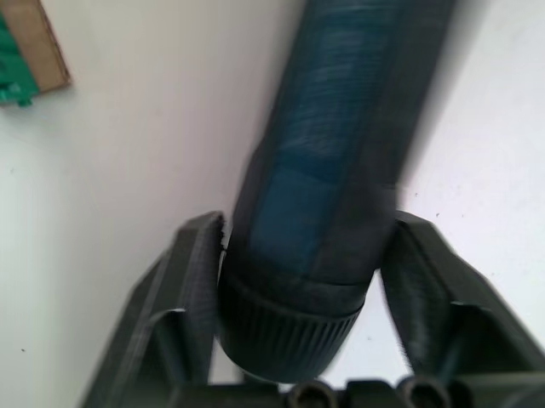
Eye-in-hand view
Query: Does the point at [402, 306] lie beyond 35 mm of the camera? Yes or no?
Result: yes
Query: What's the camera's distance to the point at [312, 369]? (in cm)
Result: 8.5 cm
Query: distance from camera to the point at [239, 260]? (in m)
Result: 0.079 m
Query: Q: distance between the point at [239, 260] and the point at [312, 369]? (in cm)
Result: 3.5 cm
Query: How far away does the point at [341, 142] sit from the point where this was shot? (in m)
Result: 0.069 m
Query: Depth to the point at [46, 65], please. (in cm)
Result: 10.2 cm
